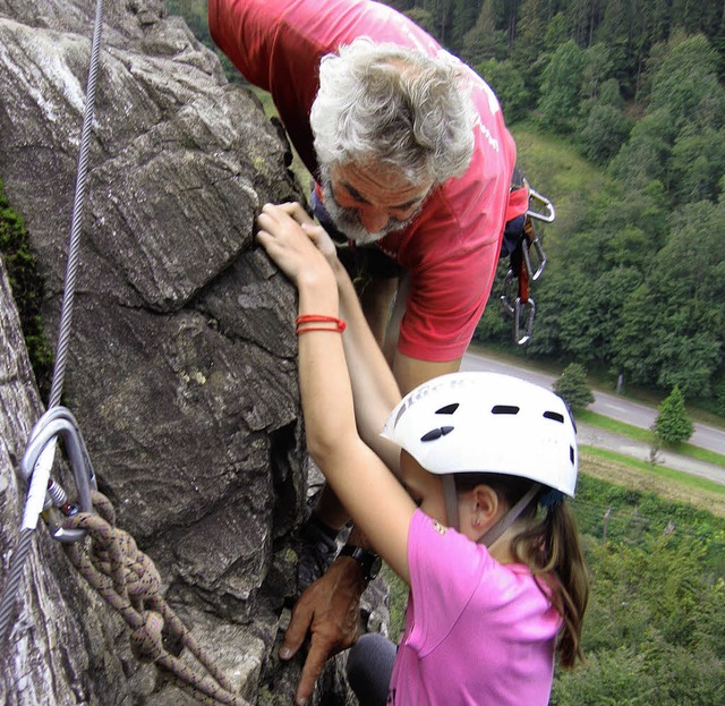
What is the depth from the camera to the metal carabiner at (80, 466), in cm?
177.5
